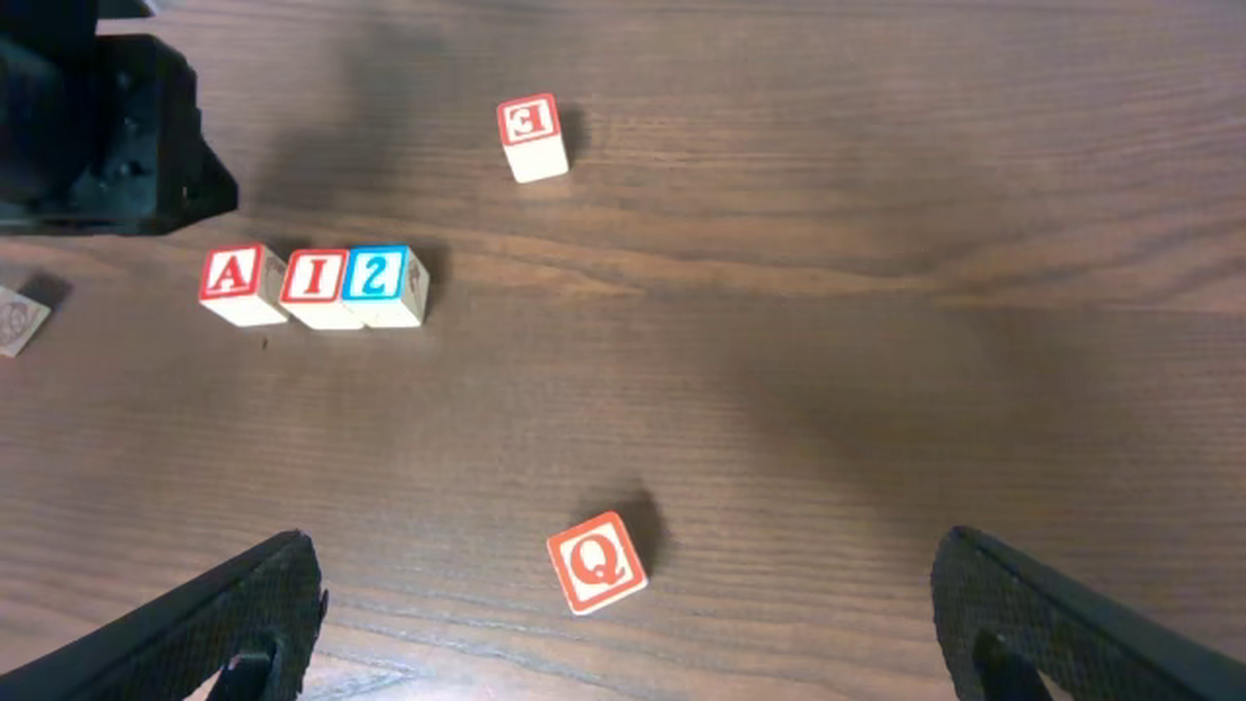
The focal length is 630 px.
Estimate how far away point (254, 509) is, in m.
0.29
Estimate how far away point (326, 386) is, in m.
0.31
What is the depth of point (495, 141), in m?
0.36
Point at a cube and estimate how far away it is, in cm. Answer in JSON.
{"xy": [530, 125], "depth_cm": 32.5}
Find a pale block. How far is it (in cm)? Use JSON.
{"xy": [386, 275], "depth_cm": 29.8}
